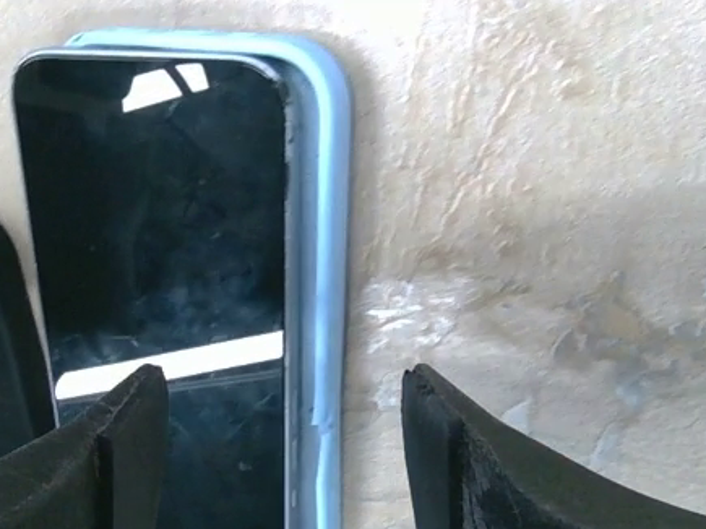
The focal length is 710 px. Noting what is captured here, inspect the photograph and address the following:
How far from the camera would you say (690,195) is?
0.444 feet

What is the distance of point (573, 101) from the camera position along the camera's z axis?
13.7cm

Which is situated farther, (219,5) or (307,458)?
(307,458)

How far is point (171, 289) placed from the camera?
0.557 feet

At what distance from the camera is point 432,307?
0.537ft

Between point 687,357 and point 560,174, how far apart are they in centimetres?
4.5

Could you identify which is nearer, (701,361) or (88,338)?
(701,361)

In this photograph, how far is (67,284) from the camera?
179 millimetres

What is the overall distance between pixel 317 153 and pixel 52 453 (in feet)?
0.279

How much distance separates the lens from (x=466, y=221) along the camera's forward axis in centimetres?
15.4

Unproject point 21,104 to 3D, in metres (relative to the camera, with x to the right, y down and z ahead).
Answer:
(-0.079, -0.038, 0.163)

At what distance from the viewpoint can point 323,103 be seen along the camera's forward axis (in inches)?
5.81

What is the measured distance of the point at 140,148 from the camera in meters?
0.160

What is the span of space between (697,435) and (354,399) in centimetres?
7.8

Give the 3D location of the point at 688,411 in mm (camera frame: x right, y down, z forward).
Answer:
(69, 31, 150)

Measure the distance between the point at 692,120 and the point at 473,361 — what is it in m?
0.067

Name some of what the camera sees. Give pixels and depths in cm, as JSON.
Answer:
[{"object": "phone case", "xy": [328, 231], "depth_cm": 15.8}]

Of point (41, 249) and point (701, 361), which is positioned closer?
point (701, 361)
